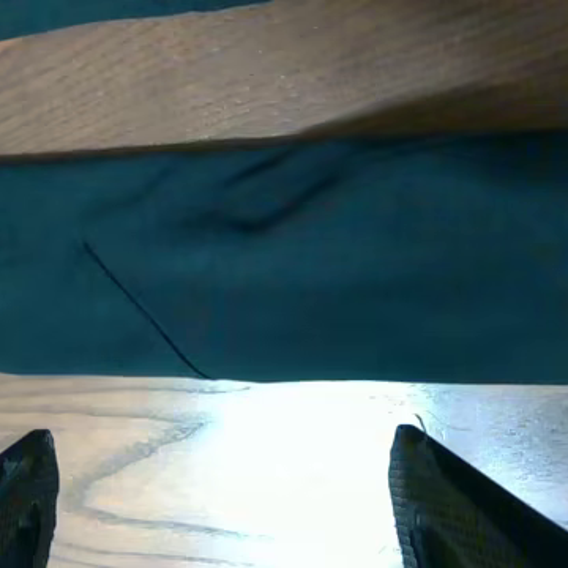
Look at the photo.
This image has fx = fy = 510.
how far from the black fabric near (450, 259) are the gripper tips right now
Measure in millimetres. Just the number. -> 104
